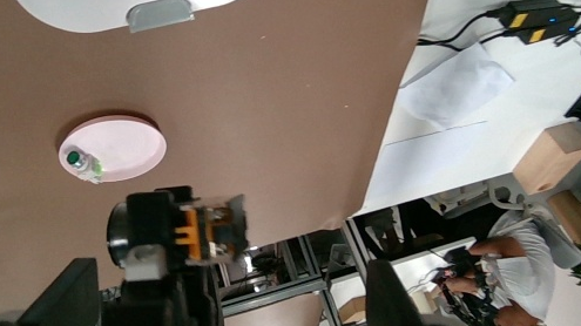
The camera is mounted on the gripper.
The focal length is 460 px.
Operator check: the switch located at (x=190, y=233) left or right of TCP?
For the switch located at (x=190, y=233), it's left.
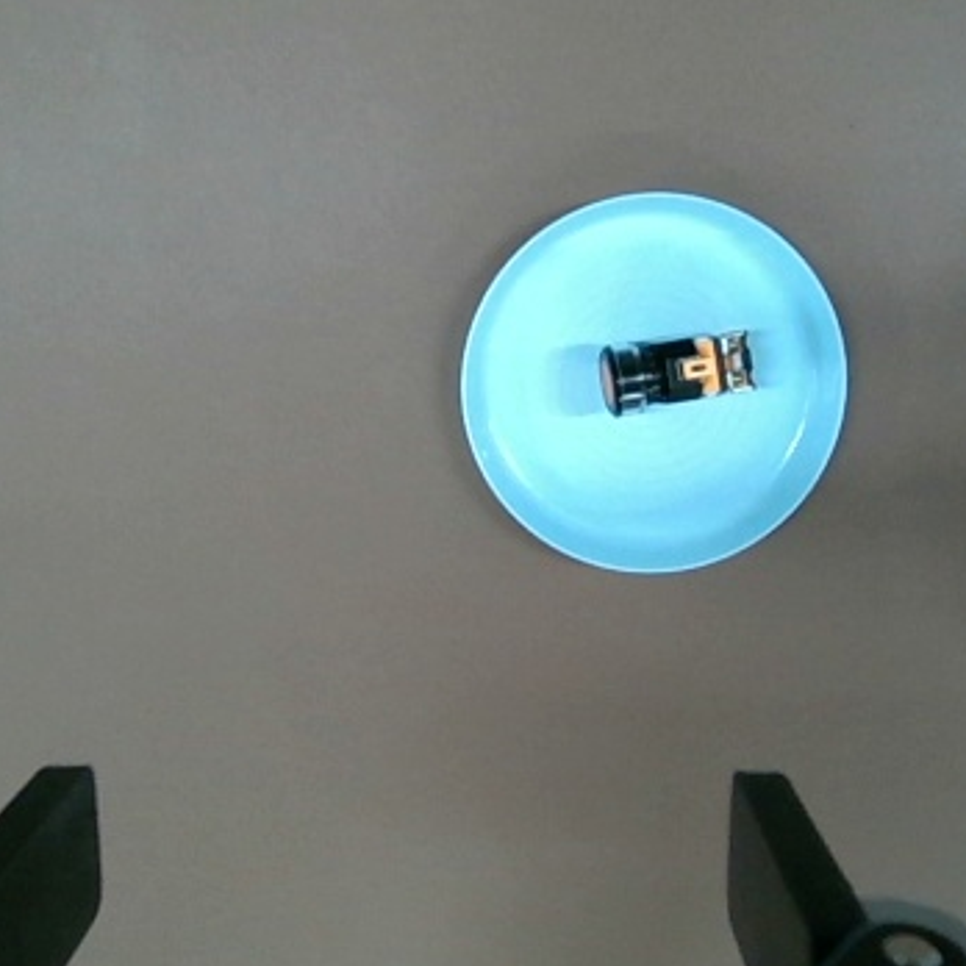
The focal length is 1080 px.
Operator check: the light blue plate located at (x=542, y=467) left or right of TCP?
For the light blue plate located at (x=542, y=467), it's right.
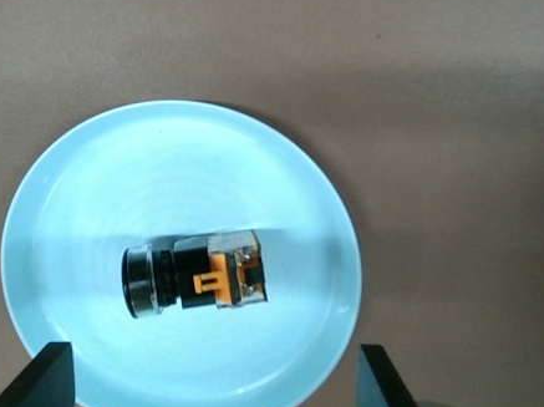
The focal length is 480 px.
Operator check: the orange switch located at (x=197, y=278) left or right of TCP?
For the orange switch located at (x=197, y=278), it's left.
